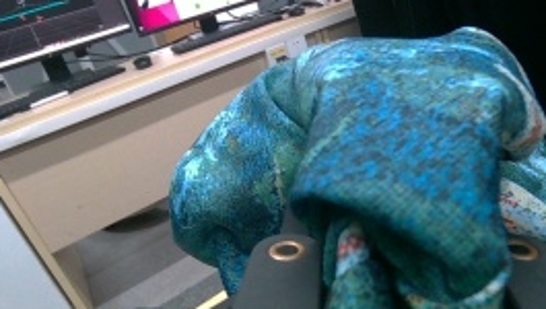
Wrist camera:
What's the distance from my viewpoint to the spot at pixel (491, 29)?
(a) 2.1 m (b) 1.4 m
(b)
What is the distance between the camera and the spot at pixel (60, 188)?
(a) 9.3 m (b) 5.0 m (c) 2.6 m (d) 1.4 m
(d)
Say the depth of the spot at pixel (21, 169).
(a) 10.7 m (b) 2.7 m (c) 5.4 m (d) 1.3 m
(d)
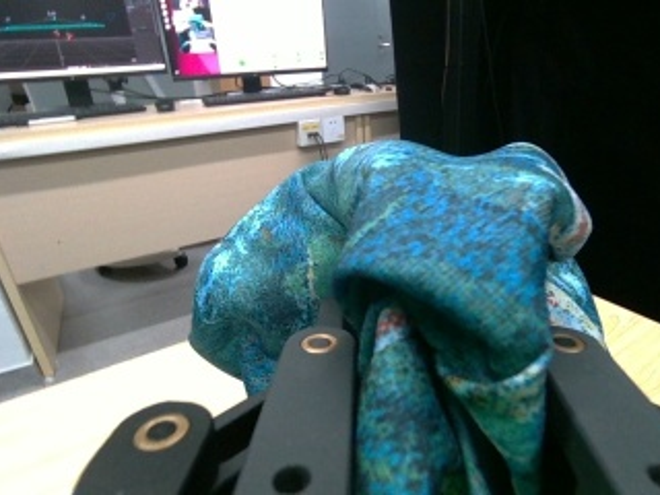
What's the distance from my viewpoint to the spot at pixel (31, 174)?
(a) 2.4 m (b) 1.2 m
(b)
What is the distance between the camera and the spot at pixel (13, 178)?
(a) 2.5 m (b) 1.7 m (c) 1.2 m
(c)
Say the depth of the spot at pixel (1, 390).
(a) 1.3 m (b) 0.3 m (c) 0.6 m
(a)
